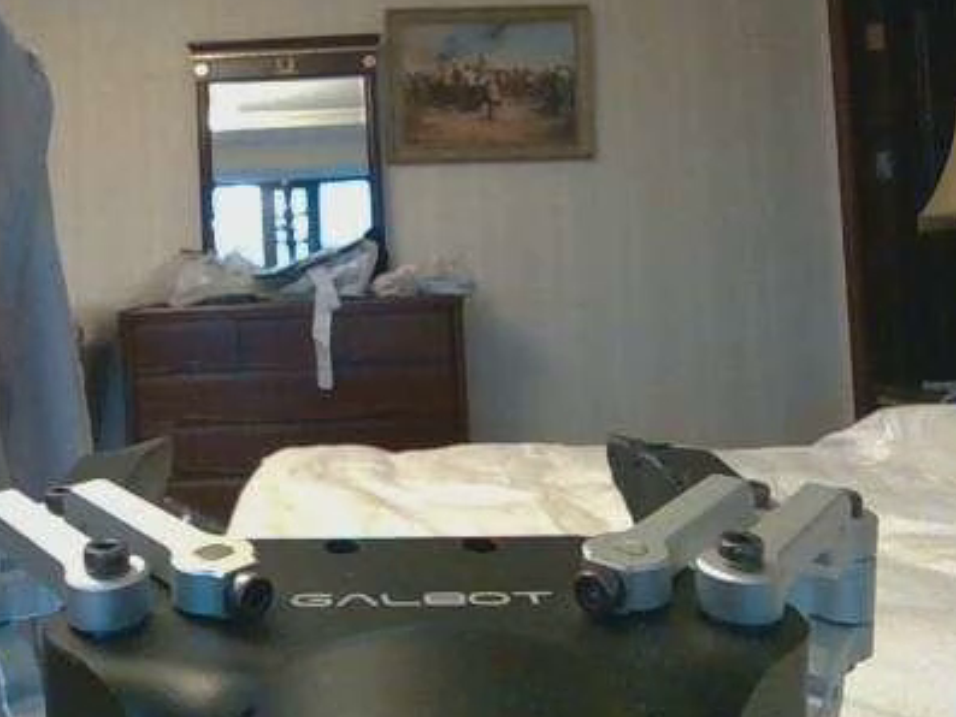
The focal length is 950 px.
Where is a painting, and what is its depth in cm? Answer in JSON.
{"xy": [490, 83], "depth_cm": 376.0}
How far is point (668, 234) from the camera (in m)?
3.739
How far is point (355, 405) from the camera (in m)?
3.222
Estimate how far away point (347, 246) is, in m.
3.356
